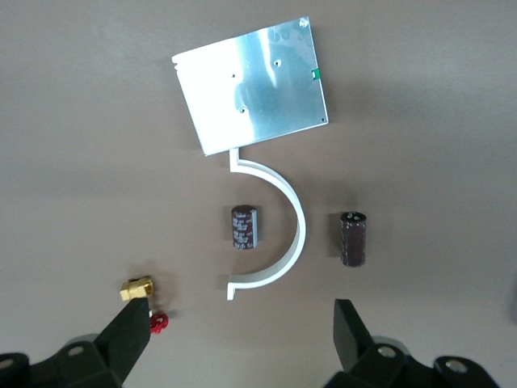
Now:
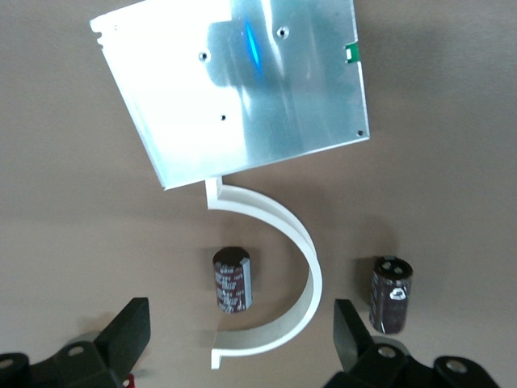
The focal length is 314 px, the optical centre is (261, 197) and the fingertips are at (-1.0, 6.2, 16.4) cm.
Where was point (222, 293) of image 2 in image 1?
[237, 234]
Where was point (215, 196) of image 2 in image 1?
[235, 163]
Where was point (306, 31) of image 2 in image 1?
[290, 62]
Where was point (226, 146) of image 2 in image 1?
[242, 128]
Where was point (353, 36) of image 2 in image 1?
[315, 65]
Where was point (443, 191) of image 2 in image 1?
[384, 164]
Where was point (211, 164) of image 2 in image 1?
[232, 140]
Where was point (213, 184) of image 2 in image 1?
[234, 154]
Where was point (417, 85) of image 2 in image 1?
[359, 94]
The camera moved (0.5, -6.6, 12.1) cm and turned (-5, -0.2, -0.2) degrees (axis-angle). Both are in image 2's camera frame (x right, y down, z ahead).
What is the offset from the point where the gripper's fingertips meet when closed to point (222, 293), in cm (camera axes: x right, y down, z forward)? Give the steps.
Same point in image 1: (237, 234)
Lens distortion: small
Without the rotation = (237, 234) rotated by (5, 0.2, 0.2) degrees = (238, 206)
Parallax in y = 206 - 293 = -87 px
Pixels from centre = 206 - 197 = 9 px
Depth = (focal length × move down - pixels from centre × move ahead) / parallax = (314 × (-6.6) - 9 × 12.1) / (-87) = (-2072.4 - 108.9) / (-87) = -2181.3 / (-87) = 25.1 cm
Right of the camera = (x - centre x) × depth / focal length = (222 - 261) × 25.1 / 314 = -3.1 cm
Down from the camera = (y - centre y) × depth / focal length = (293 - 197) × 25.1 / 314 = 7.7 cm
From the fingertips = (right, down, depth) - fingertips = (-3.1, 7.7, 25.1) - (-1.0, 6.2, 16.4) = (-2.1, 1.5, 8.7) cm
Between the fingers? no
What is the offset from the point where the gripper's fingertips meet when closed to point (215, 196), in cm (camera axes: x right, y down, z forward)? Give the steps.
Same point in image 1: (235, 163)
Lens distortion: small
Without the rotation = (235, 163) rotated by (5, 0.2, 0.2) degrees = (236, 135)
Parallax in y = 135 - 196 = -61 px
Pixels from centre = 135 - 197 = -62 px
Depth = (focal length × move down - pixels from centre × move ahead) / parallax = (314 × (-6.6) - (-62) × 12.1) / (-61) = (-2072.4 - (-750.2)) / (-61) = -1322.2 / (-61) = 21.7 cm
Right of the camera = (x - centre x) × depth / focal length = (215 - 261) × 21.7 / 314 = -3.2 cm
Down from the camera = (y - centre y) × depth / focal length = (196 - 197) × 21.7 / 314 = -0.1 cm
From the fingertips = (right, down, depth) - fingertips = (-3.2, -0.1, 21.7) - (-1.0, 6.2, 16.4) = (-2.2, -6.3, 5.3) cm
Between the fingers? no
